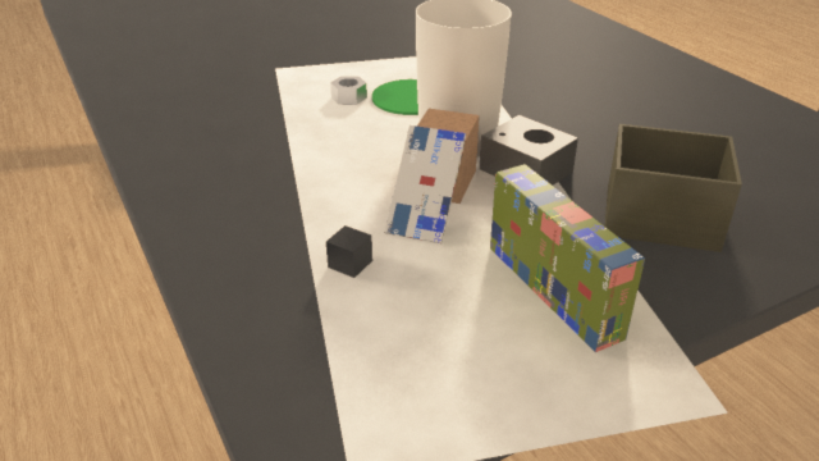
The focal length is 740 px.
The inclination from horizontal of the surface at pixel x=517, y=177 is 0 deg.
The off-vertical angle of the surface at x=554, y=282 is 0 deg.
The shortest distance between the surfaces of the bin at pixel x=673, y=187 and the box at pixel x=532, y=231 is 75 millimetres.
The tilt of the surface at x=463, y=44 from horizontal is 89 deg.
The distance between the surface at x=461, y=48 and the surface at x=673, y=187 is 238 millimetres.
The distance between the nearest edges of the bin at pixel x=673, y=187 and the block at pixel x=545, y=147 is 41 millimetres.
